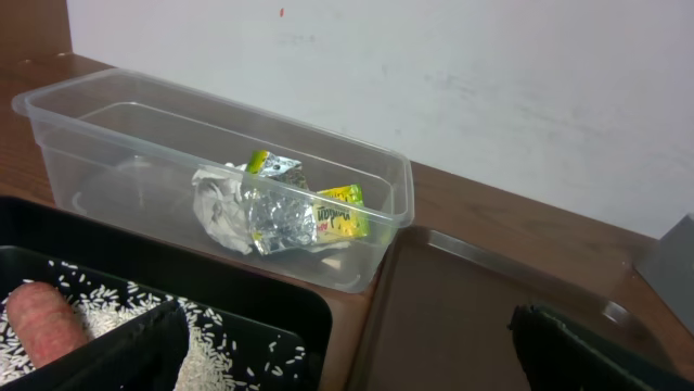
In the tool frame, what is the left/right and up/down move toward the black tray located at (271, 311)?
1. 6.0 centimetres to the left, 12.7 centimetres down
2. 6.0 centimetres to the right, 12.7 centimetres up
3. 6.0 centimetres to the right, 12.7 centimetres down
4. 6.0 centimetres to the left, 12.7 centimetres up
1
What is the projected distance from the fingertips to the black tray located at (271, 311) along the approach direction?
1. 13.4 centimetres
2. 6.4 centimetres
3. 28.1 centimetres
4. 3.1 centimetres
1
